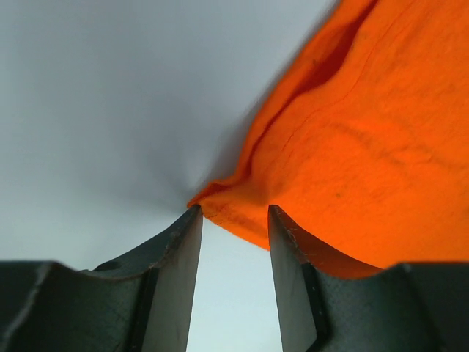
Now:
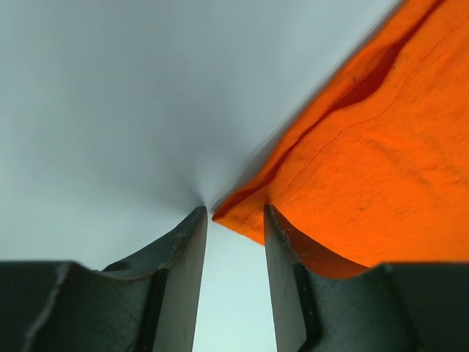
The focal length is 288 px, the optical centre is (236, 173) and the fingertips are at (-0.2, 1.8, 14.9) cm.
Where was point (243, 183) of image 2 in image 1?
[217, 176]
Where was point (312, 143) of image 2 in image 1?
[280, 131]
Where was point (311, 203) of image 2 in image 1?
[287, 192]
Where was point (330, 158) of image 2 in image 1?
[301, 145]
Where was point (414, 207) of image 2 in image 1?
[390, 189]
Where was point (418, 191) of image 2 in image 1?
[392, 172]
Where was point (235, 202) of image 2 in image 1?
[211, 192]
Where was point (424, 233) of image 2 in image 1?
[403, 214]
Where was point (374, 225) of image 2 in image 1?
[352, 210]
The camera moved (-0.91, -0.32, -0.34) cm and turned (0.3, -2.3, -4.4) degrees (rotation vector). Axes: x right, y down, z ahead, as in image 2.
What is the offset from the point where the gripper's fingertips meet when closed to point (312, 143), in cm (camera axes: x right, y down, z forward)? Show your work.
In image 1: (280, 131)
Lens distortion: small
With the camera's turn undone = (280, 131) rotated by (-0.3, 2.3, 4.4) degrees = (295, 136)
Disparity in x = 295 - 312 = -17 px
Pixels from centre = 295 - 236 = 59 px
Depth = (focal length * move right - pixels from centre * move ahead) / disparity = (288 * (-0.91) - 59 * (-0.34)) / (-17) = (-262.08 - (-20.06)) / (-17) = -242.02 / (-17) = 14.2 cm
Right of the camera = (x - centre x) * depth / focal length = (312 - 236) * 14.2 / 288 = 3.7 cm
Down from the camera = (y - centre y) * depth / focal length = (143 - 173) * 14.2 / 288 = -1.5 cm
Offset = (right, down, depth) - fingertips = (3.7, -1.5, 14.2) - (-0.2, 1.8, 14.9) = (3.9, -3.3, -0.7) cm
Between the fingers? no
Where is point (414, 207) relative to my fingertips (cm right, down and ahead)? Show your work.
In image 1: (390, 189)
Lens distortion: small
With the camera's turn undone = (390, 189) rotated by (-0.3, 2.3, 4.4) degrees = (403, 203)
Disparity in x = 403 - 414 = -11 px
Pixels from centre = 403 - 236 = 167 px
Depth = (focal length * move right - pixels from centre * move ahead) / disparity = (288 * (-0.91) - 167 * (-0.34)) / (-11) = (-262.08 - (-56.78)) / (-11) = -205.3 / (-11) = 18.7 cm
Right of the camera ≈ 11.8 cm
Down from the camera ≈ 2.3 cm
Offset = (right, down, depth) - fingertips = (11.8, 2.3, 18.7) - (-0.2, 1.8, 14.9) = (12.0, 0.5, 3.8) cm
Between the fingers? no
